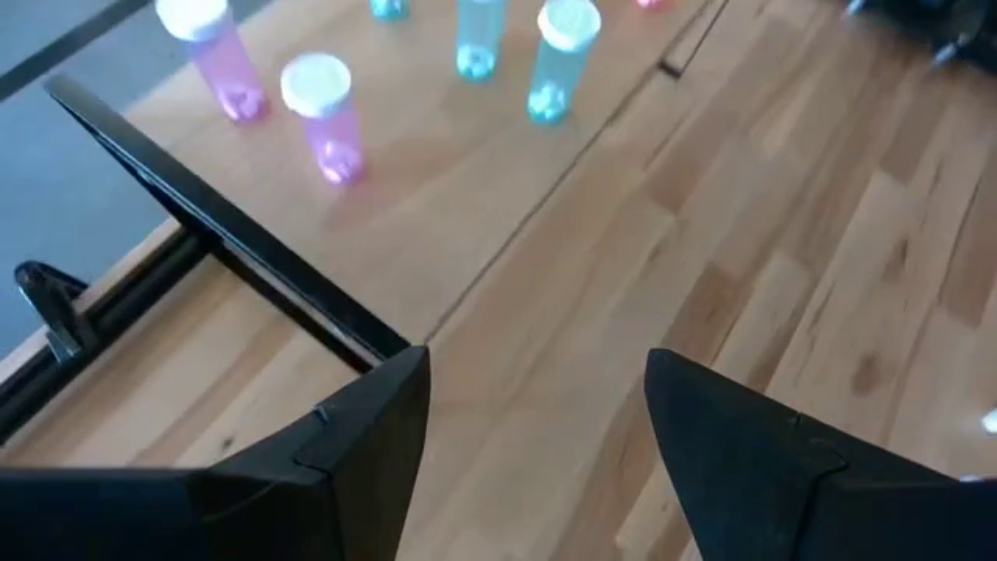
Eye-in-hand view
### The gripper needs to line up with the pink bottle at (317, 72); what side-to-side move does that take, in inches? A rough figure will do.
Left by 3 in.

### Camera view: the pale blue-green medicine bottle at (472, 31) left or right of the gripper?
Left.

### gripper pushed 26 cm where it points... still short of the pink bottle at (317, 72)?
No.

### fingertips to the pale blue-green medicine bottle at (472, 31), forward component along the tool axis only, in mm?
About 186 mm.

